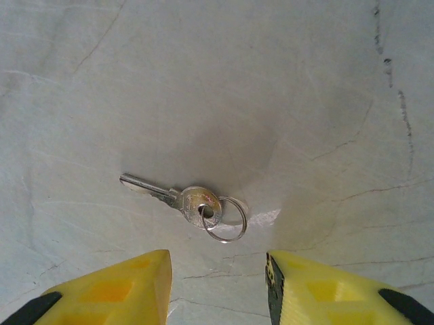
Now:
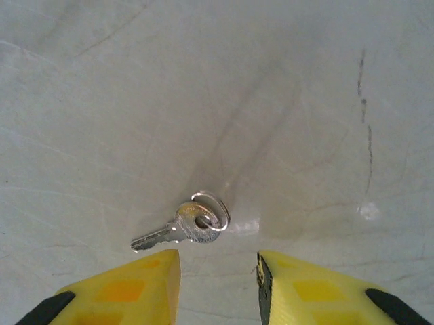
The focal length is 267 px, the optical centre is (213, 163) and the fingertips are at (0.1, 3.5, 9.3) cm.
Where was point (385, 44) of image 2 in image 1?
out of view
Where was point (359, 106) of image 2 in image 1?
[382, 68]
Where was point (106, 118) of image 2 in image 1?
[113, 127]
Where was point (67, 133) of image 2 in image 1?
[84, 147]
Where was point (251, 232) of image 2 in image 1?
[275, 228]
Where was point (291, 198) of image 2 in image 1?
[315, 188]
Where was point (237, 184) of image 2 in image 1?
[250, 178]
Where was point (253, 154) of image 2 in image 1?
[262, 144]
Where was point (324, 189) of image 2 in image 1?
[353, 174]
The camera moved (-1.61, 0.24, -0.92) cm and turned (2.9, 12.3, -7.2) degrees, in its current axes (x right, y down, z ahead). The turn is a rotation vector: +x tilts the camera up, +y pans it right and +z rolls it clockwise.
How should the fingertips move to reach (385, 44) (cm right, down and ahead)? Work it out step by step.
In image 1: out of view, so can't triangulate
Depth by eye ≈ 7.4 cm
Right of the camera = (x − centre x) × depth / focal length = (385 − 213) × 7.4 / 267 = 4.8 cm
Down from the camera = (y − centre y) × depth / focal length = (44 − 163) × 7.4 / 267 = -3.3 cm
Offset = (right, down, depth) − fingertips = (4.8, -3.3, 7.4) − (0.1, 3.5, 9.3) = (4.7, -6.8, -1.9) cm
Between the fingers? no
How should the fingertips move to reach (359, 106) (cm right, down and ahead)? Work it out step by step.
In image 1: (382, 68)
Lens distortion: small
Corrected for the turn = (382, 68) rotated by (-2.9, -12.3, 7.2) degrees = (317, 108)
Parallax in x = 317 − 359 = -42 px
Pixels from centre = 317 − 213 = 104 px
Depth = (focal length × move right − pixels from centre × move ahead) / parallax = (267 × (-1.61) − 104 × (-0.92)) / (-42) = (-429.87 − (-95.68)) / (-42) = -334.19 / (-42) = 8.0 cm
Right of the camera = (x − centre x) × depth / focal length = (359 − 213) × 8.0 / 267 = 4.4 cm
Down from the camera = (y − centre y) × depth / focal length = (106 − 163) × 8.0 / 267 = -1.7 cm
Offset = (right, down, depth) − fingertips = (4.4, -1.7, 8.0) − (0.1, 3.5, 9.3) = (4.3, -5.2, -1.3) cm
Between the fingers? no
